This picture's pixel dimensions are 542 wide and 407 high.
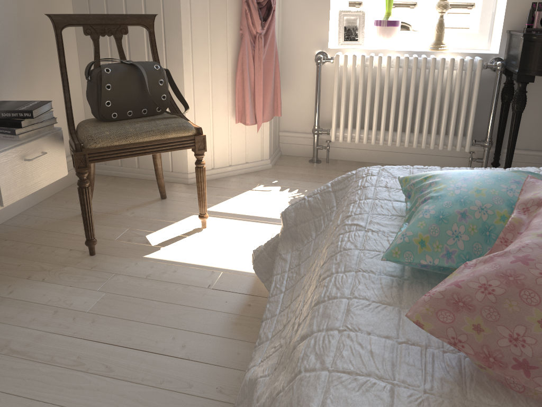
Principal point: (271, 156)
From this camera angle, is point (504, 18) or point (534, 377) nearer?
point (534, 377)

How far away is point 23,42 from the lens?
212cm

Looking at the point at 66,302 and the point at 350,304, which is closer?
the point at 350,304

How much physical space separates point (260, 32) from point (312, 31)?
46cm

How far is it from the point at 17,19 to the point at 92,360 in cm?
155

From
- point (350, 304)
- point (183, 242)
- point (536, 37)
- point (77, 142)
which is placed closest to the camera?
point (350, 304)

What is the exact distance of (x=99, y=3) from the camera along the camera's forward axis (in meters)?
2.39

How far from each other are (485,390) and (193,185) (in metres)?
2.10

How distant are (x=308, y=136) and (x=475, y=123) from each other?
0.99 metres

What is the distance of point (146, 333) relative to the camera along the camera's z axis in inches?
55.0

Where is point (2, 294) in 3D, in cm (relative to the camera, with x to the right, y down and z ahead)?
(-90, 46, 157)

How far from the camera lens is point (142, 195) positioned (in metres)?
2.40

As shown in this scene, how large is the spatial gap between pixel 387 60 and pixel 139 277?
5.72ft

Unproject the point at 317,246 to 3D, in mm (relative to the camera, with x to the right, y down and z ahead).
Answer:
(119, 231, 1197)

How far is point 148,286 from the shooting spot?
5.34 ft

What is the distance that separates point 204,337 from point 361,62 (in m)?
1.79

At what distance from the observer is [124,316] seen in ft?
4.83

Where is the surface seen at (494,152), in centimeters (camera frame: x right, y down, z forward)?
(132, -2, 275)

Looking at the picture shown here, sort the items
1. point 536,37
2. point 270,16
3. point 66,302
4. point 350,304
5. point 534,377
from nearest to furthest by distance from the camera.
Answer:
point 534,377 < point 350,304 < point 66,302 < point 536,37 < point 270,16

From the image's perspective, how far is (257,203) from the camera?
7.60 feet

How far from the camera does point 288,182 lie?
2598 mm

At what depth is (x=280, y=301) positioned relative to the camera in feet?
3.71

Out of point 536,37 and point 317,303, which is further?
point 536,37
